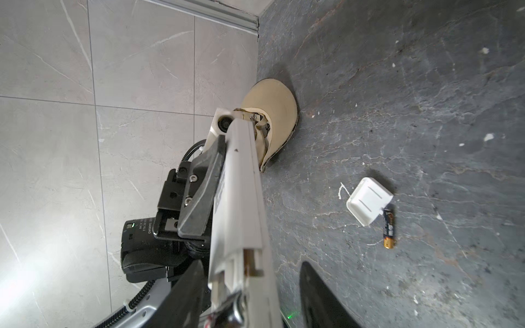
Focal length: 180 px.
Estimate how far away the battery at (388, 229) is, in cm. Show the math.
Real size: about 4.5 cm
Edges: (388, 209), (388, 248)
Size in the image = 248 - 209 = 39 px
Depth = focal length * real size / size in the image = 180 * 4.5 / 39 = 20.8 cm
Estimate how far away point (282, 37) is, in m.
0.434
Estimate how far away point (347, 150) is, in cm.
27.9
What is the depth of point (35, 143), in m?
0.451
